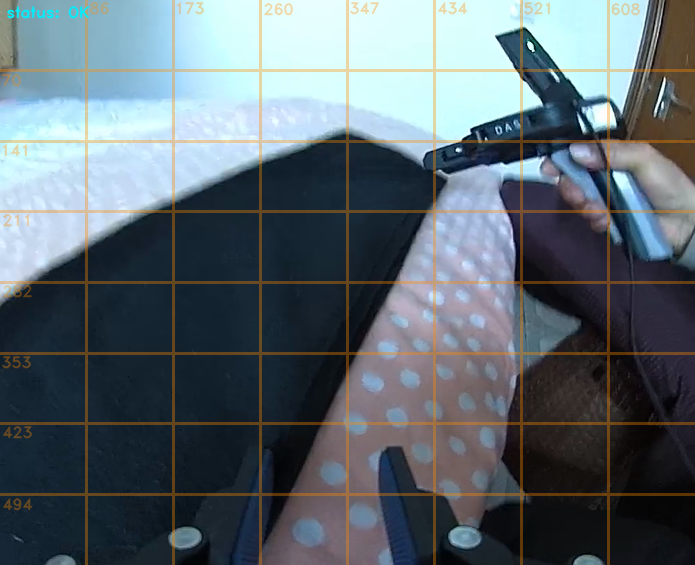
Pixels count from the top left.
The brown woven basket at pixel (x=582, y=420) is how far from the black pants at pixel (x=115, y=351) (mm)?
Around 505 mm, point to point.

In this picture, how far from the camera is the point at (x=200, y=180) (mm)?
Somewhere near 351 mm.

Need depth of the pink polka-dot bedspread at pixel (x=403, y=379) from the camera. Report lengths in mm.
It's roughly 198 mm from the lens.

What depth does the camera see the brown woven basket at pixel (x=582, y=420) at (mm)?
Roughly 445 mm from the viewpoint.

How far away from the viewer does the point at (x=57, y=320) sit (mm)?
About 161 mm.

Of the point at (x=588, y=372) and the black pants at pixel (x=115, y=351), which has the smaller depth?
Going with the black pants at pixel (x=115, y=351).

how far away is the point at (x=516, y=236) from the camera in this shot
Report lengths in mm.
442 mm.

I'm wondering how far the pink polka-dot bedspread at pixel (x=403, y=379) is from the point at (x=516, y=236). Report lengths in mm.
It's about 309 mm.

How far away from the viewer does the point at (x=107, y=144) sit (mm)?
Around 466 mm.

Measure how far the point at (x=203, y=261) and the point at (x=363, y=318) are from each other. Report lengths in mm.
It's about 92 mm.

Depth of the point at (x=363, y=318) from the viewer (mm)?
Maybe 220 mm.

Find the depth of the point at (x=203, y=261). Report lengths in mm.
I'd say 220 mm.

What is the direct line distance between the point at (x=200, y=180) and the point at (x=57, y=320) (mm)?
Around 218 mm, point to point.

